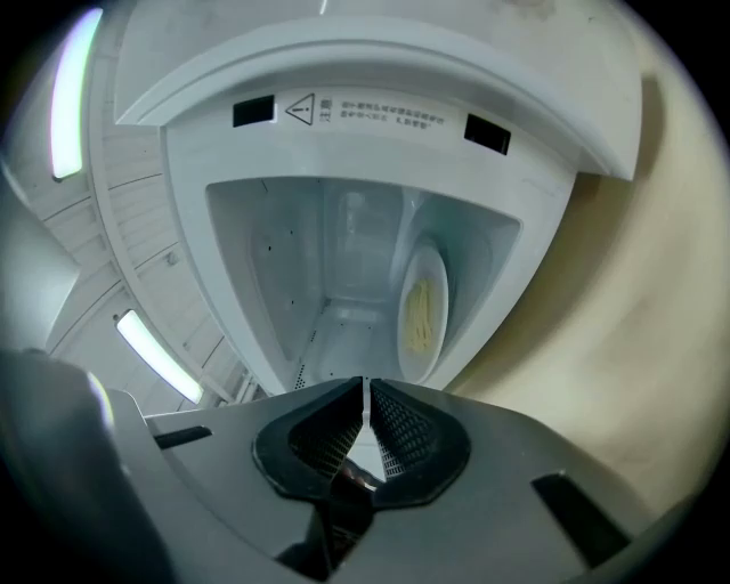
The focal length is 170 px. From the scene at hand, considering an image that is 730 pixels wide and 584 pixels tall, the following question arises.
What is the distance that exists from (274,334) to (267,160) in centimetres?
17.1

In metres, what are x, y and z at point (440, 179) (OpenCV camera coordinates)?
(0.034, -0.051, 0.068)

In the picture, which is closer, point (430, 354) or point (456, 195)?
point (456, 195)

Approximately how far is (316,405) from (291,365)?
197mm

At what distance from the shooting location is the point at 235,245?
105 millimetres

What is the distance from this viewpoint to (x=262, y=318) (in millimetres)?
153

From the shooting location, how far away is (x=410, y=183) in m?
0.071

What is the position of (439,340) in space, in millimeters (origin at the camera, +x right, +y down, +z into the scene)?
(58, 40, 128)

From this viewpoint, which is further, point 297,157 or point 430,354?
point 430,354

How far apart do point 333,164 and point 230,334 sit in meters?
0.159

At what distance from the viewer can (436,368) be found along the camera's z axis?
15.0 centimetres

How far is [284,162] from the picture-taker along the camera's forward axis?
6.5 centimetres

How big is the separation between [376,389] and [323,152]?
124 mm

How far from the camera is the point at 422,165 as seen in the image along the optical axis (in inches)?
2.55

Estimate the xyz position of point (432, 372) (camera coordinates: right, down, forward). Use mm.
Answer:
(65, 81, 154)

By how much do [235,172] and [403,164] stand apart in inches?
3.31

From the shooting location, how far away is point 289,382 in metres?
0.220

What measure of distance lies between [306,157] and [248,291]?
0.368 ft

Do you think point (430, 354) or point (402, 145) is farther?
point (430, 354)

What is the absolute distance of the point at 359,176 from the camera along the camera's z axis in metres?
0.070

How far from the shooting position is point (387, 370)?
279mm
